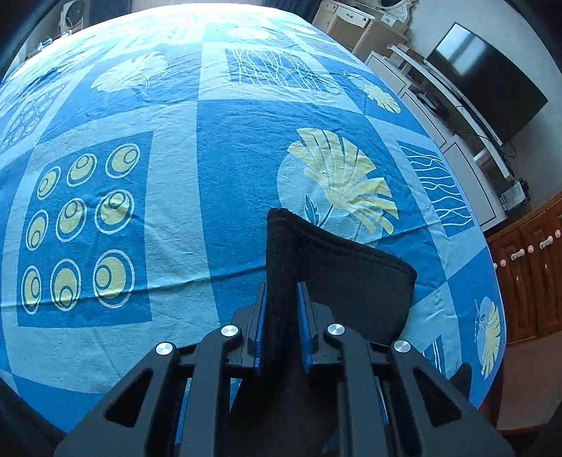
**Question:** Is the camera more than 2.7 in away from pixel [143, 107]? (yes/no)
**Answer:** yes

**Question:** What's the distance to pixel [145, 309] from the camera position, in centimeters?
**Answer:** roughly 10.1 cm

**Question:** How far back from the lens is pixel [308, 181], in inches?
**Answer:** roughly 6.9 in

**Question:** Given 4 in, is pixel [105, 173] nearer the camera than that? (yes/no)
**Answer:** no

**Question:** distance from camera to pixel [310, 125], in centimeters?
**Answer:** roughly 20.9 cm

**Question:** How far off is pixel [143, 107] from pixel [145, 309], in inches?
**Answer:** roughly 7.7 in

